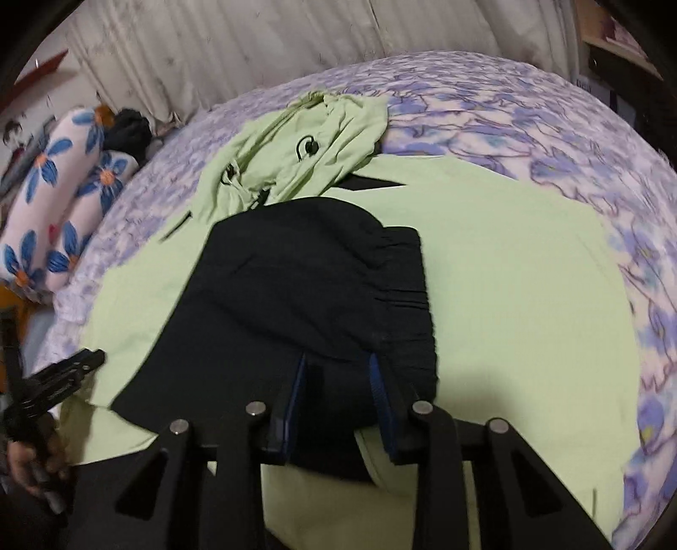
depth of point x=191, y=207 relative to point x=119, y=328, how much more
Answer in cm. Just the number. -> 7.2
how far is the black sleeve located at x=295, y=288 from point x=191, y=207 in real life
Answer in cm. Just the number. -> 23.0
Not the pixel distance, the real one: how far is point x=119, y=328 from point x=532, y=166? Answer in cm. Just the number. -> 47.3
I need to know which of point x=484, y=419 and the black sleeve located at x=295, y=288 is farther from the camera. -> black sleeve located at x=295, y=288
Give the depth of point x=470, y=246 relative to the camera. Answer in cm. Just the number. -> 15.2
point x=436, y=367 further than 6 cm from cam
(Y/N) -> Y
